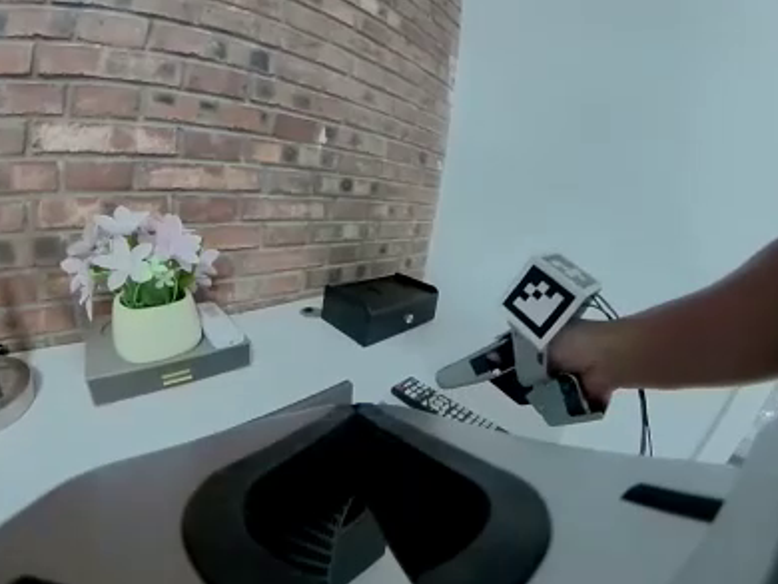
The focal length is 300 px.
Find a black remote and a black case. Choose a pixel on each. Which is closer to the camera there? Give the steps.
Black remote: at (437, 405), depth ≈ 42.4 cm
Black case: at (378, 307), depth ≈ 58.1 cm
Compare the depths: 42.4 < 58.1
Closer to the camera: black remote
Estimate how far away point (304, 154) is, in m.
0.637
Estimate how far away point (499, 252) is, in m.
0.916
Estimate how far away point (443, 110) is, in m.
0.933
